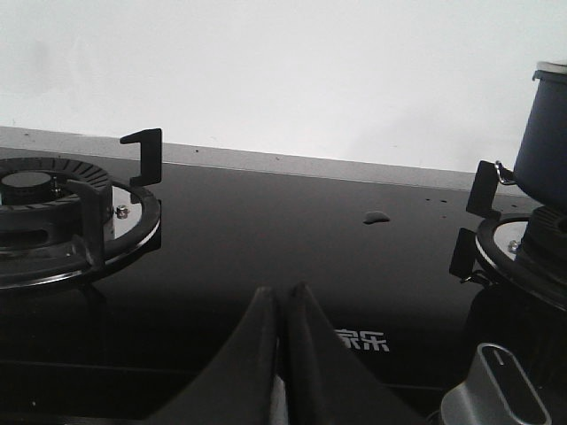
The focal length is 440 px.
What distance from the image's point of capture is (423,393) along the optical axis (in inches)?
8.36

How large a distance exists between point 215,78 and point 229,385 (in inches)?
19.58

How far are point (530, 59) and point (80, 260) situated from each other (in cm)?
54.6

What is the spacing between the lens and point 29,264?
0.264 meters

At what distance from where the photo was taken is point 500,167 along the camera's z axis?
1.226ft

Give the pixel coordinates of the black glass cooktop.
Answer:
(265,238)

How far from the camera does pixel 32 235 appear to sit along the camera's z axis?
27.8cm

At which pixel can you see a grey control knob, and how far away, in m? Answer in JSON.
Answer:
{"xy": [496, 390], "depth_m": 0.174}

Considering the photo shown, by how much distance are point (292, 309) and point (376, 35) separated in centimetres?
48.6

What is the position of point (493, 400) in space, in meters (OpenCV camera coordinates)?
(0.082, 0.081, 0.173)

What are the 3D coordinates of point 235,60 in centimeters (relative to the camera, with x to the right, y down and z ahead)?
(-5.9, -16.1, 52.5)

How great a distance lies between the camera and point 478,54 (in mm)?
535

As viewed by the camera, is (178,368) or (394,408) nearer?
(394,408)

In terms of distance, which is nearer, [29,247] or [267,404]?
[267,404]

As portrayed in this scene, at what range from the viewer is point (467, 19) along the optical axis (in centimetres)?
52.1

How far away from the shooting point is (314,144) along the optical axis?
1.861 ft

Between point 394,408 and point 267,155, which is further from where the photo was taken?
point 267,155

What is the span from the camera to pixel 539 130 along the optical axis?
300 millimetres

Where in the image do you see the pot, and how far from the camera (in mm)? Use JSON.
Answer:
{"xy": [543, 133], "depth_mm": 296}

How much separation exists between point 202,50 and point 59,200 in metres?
0.294

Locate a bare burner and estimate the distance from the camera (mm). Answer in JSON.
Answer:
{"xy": [40, 208], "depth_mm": 274}
